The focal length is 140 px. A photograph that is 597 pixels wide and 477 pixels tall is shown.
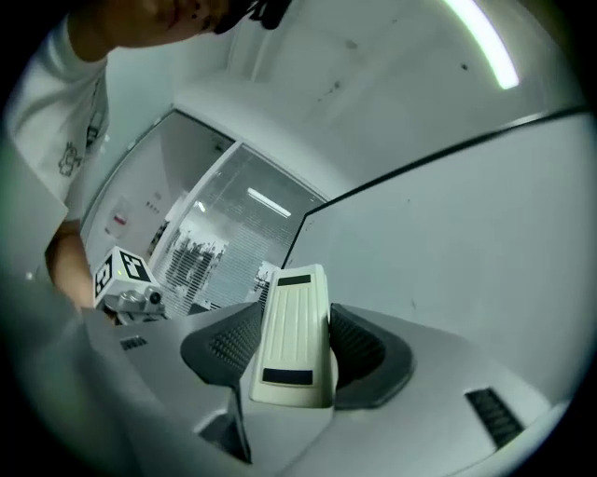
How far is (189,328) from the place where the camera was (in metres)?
0.04

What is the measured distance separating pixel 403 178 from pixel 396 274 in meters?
0.19

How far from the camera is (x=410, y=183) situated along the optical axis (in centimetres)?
20.6

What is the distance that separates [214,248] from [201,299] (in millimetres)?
396

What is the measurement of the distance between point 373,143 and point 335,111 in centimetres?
74.8

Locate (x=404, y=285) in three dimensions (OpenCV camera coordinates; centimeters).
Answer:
(13.0, 6.0, 14.7)

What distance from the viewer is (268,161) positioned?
1.25 m

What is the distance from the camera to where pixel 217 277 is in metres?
0.96

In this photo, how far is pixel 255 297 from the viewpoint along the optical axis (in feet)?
3.49

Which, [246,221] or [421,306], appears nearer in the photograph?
[421,306]

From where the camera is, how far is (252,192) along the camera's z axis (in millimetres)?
1158

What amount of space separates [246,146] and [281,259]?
111.5 centimetres

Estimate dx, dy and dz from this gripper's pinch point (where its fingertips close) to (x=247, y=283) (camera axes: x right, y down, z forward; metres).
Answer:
(-0.406, 0.313, 0.949)

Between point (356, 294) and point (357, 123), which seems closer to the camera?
point (356, 294)

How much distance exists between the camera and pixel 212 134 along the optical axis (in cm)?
109.6

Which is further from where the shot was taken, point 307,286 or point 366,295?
point 366,295

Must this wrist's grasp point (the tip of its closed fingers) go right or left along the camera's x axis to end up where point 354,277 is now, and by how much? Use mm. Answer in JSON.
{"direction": "right", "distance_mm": 99}

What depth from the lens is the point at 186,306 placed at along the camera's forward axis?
78.3cm

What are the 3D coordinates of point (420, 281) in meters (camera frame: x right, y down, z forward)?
(0.142, 0.052, 0.132)

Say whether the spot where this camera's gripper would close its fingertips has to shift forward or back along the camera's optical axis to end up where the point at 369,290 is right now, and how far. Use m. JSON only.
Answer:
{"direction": "forward", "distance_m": 0.080}

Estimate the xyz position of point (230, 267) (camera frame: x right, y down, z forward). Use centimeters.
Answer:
(-53.2, 23.3, 101.6)

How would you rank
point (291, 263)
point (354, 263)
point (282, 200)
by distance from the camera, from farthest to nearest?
point (282, 200), point (291, 263), point (354, 263)

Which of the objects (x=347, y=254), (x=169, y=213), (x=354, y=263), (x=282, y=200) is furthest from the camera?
(x=169, y=213)

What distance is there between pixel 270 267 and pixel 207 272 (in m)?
0.50

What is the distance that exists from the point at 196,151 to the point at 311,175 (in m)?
1.46

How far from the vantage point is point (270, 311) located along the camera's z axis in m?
0.10

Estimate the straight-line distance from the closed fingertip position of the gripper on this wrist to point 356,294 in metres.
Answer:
0.14
